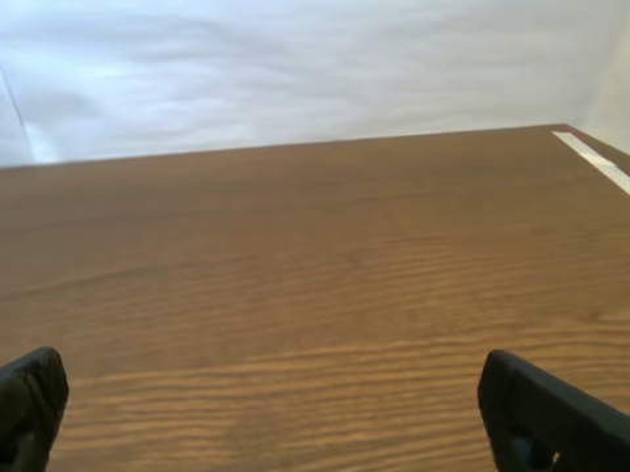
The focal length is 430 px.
Measured point to point, the surface at (181, 323) and the surface at (612, 435) are 31 centimeters apart.
The surface at (181, 323) has a depth from the camera of 33 centimeters.
By my estimate, the surface at (204, 249) is 41 centimeters from the camera.
The segment joining the surface at (546, 144) and the surface at (106, 442) has a length of 66 centimeters.
From where the picture was taken, the surface at (612, 435) is about 7 centimeters away.
